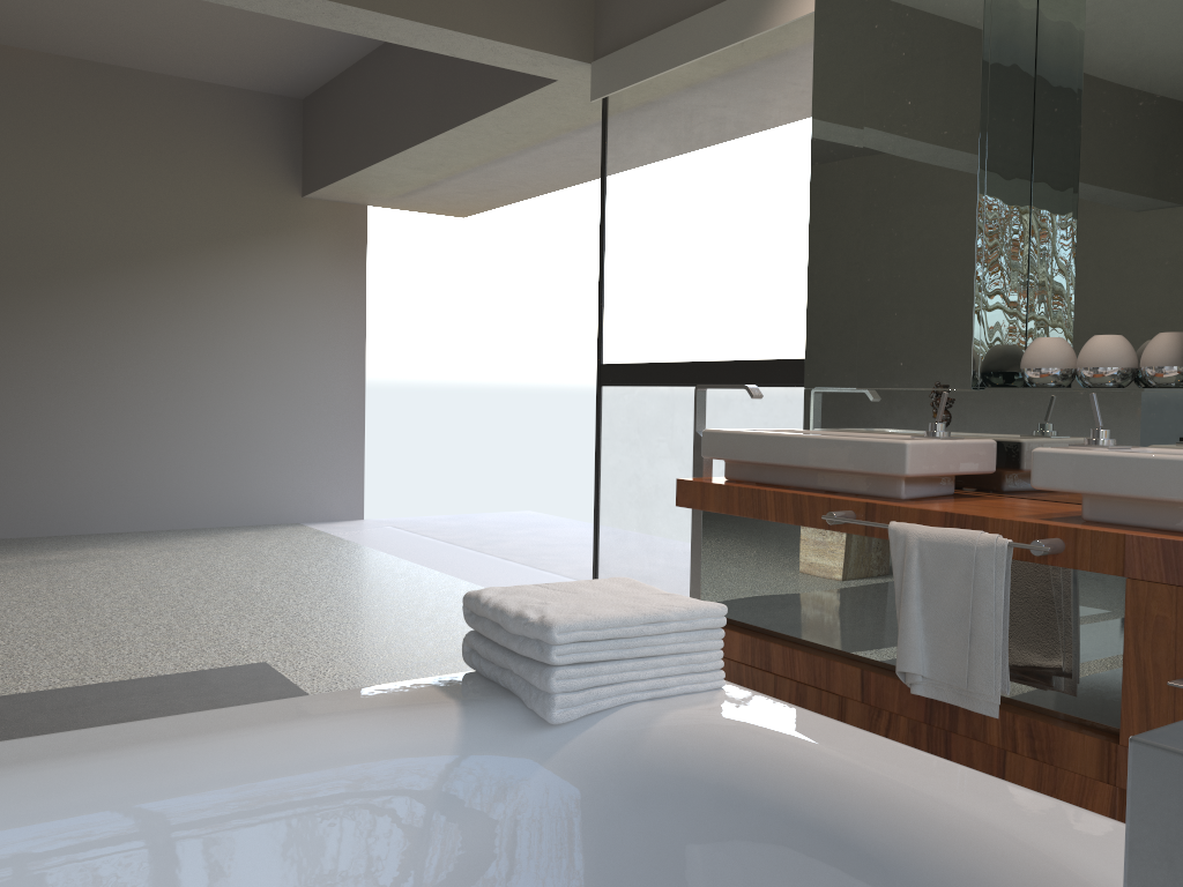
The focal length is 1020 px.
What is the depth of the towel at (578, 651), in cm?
160.1
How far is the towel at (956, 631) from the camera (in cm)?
215.8
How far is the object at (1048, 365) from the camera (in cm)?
264.5
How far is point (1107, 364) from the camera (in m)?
2.453
